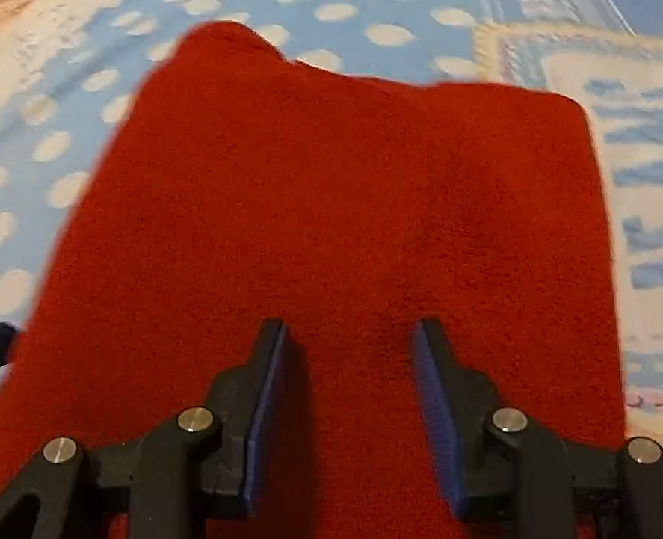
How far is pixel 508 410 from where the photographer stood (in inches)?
3.09

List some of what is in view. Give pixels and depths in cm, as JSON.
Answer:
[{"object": "red fleece garment", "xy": [329, 223], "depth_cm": 14.7}]

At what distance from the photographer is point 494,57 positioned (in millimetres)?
248

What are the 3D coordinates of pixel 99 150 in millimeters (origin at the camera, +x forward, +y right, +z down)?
(252, -146, -70)

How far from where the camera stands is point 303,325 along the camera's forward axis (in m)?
0.13

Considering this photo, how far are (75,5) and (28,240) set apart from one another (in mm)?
368

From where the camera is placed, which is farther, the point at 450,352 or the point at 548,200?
the point at 548,200

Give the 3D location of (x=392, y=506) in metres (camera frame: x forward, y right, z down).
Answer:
(0.101, 0.014, 0.059)

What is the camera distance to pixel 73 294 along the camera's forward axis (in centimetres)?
13.7

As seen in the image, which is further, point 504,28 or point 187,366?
point 504,28

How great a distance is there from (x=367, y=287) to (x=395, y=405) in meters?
0.04

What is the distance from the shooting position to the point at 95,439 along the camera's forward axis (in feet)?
0.37

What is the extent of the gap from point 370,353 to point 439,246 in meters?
0.04

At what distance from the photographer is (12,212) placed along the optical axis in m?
0.23

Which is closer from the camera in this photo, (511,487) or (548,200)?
(511,487)

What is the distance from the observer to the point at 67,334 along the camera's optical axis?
12.9 centimetres

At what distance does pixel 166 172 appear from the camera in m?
0.16

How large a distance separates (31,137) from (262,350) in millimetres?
287
